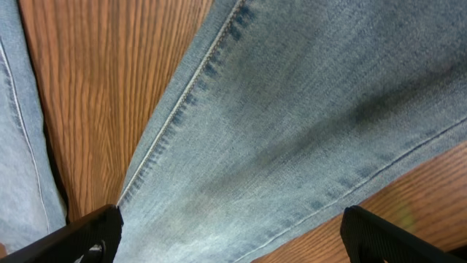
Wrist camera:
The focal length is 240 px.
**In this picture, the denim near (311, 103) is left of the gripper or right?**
right

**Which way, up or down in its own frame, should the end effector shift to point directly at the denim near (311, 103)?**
up

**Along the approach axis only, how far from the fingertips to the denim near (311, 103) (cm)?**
6.5 centimeters

